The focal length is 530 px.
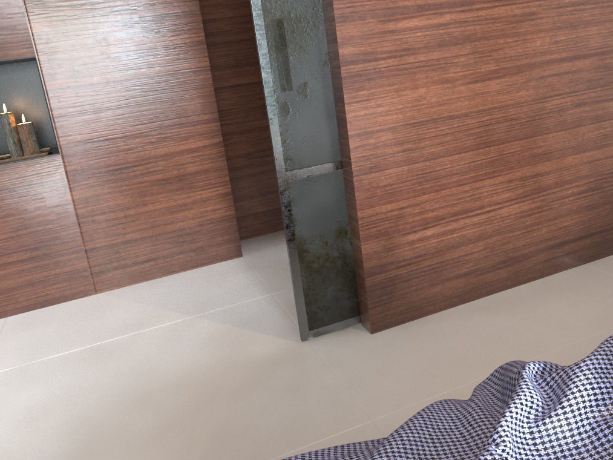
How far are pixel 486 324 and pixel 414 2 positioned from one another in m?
1.28

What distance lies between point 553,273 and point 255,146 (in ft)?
6.17

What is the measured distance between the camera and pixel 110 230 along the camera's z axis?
116 inches

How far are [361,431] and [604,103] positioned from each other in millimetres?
1784

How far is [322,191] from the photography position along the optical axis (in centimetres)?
209

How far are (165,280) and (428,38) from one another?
1953mm

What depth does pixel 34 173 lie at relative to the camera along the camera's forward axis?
2.74 metres

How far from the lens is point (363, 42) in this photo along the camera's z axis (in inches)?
74.2

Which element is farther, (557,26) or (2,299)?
(2,299)

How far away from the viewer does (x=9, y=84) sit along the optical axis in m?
2.90

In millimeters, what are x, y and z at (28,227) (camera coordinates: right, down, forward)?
(-1452, -12, 2798)

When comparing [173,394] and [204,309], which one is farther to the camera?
[204,309]

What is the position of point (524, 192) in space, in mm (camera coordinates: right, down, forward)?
(948, -162, 2321)

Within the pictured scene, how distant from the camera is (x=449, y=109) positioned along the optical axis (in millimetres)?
2083

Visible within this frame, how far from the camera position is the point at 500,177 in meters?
2.25

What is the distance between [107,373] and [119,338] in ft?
0.93

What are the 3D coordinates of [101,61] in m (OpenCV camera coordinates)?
(-1.06, -0.87, 2.70)

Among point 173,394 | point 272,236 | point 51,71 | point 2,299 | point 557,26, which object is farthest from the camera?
point 272,236

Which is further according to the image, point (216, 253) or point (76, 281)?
point (216, 253)

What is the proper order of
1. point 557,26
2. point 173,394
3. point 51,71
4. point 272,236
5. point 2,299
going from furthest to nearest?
point 272,236
point 2,299
point 51,71
point 557,26
point 173,394

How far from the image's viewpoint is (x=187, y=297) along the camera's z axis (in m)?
2.81

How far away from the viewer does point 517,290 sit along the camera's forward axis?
2.40 m

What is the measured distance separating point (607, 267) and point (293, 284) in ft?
4.88
